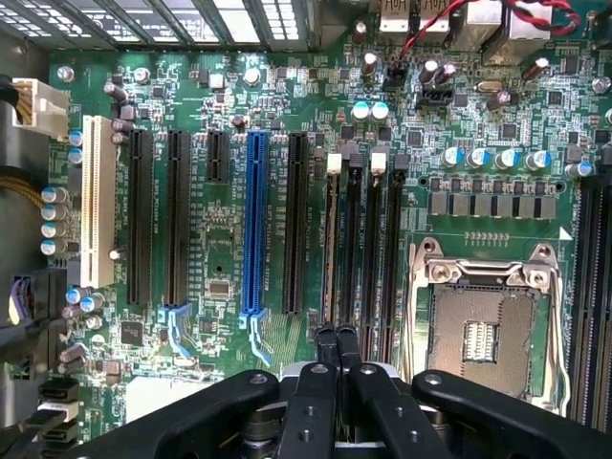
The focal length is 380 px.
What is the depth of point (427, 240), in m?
0.188
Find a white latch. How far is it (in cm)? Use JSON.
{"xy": [333, 162], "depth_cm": 17.1}
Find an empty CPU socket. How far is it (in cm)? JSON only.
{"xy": [483, 330], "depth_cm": 18.7}
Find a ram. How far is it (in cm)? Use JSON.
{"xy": [329, 251], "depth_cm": 18.8}
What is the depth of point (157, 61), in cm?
19.4
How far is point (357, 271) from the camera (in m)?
0.190
